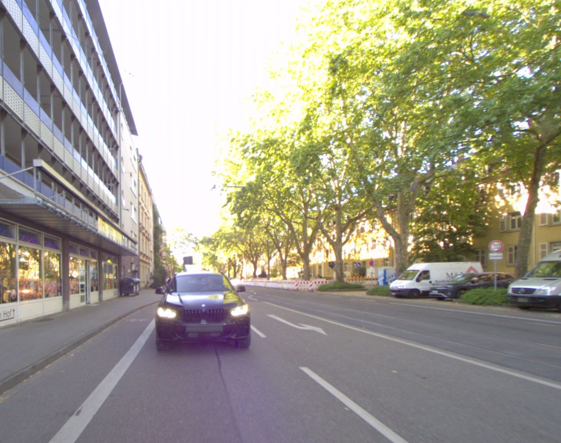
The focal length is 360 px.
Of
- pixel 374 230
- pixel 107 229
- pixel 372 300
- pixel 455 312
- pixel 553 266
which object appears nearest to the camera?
pixel 107 229

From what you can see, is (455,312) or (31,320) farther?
(455,312)

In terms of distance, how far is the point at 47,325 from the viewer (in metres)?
9.47

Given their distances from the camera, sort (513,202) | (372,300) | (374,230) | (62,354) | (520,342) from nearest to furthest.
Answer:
1. (62,354)
2. (520,342)
3. (372,300)
4. (513,202)
5. (374,230)

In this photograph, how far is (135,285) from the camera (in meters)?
25.2

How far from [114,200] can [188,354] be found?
20144 millimetres

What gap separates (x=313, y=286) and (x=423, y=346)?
3758 centimetres

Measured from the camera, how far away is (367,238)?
58.4 metres

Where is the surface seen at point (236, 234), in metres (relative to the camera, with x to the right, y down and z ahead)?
(-9.44, 2.56, 70.85)

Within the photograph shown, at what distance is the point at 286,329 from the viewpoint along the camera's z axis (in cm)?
1064

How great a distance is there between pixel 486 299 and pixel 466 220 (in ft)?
58.1

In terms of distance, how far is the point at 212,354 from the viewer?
281 inches

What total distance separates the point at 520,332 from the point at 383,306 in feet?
26.5

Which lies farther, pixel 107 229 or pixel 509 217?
pixel 509 217

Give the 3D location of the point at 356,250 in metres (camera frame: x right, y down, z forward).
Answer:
(11.25, 5.04, 61.21)

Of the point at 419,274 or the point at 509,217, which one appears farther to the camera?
the point at 509,217

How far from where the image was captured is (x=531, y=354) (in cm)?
774

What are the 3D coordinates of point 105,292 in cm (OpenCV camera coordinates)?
(-1098, 430, 2014)

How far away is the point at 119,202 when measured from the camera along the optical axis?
84.4ft

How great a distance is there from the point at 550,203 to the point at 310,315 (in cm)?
2659

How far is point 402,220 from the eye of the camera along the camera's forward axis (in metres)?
30.1

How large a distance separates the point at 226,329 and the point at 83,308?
1186 cm

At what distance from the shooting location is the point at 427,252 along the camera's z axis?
36.8 m
